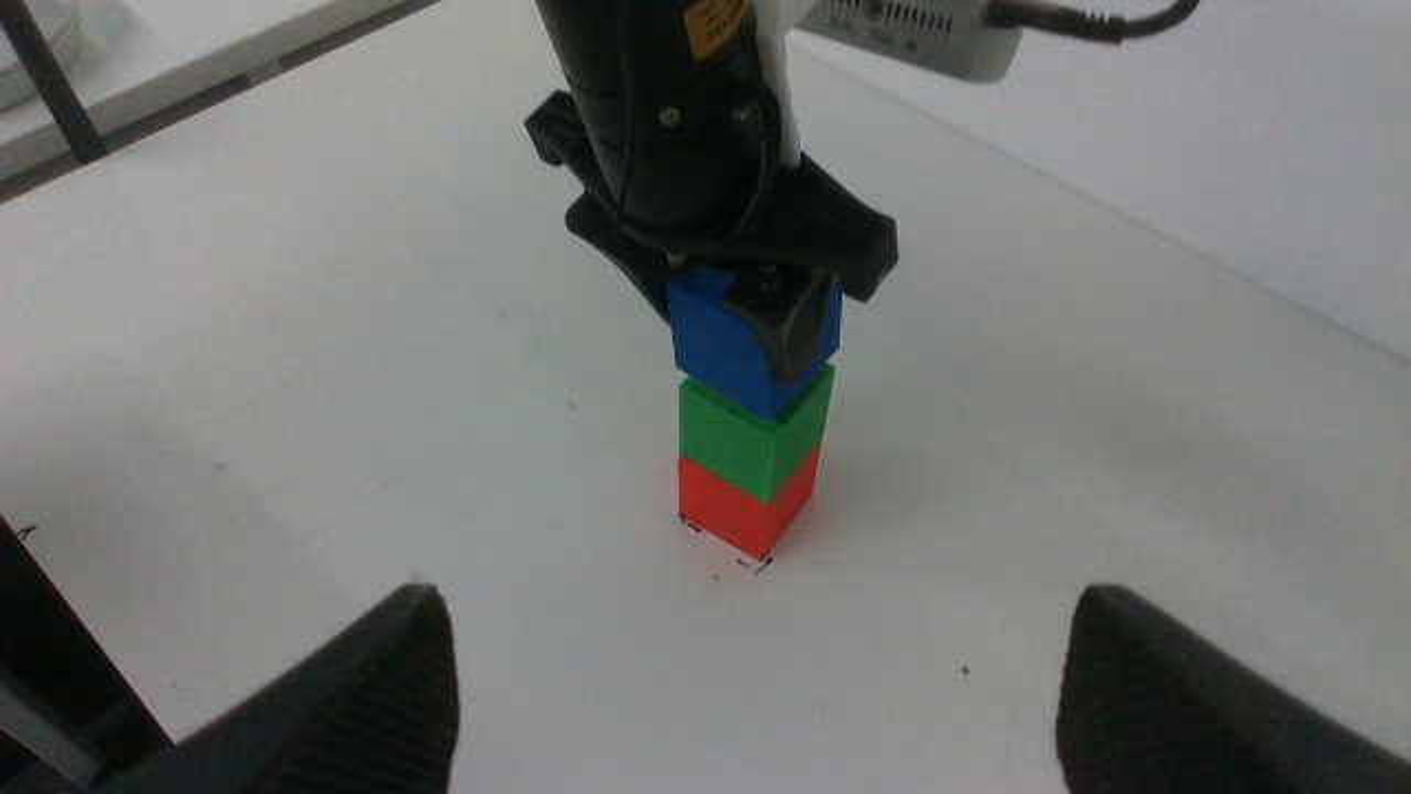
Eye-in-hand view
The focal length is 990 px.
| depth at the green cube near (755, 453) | 16.6 inches |
